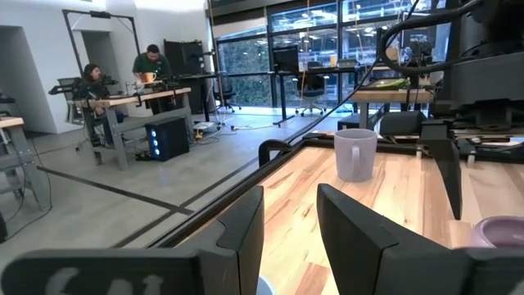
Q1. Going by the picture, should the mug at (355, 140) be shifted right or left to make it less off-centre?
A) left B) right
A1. A

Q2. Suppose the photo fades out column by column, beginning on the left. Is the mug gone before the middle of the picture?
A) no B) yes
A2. A

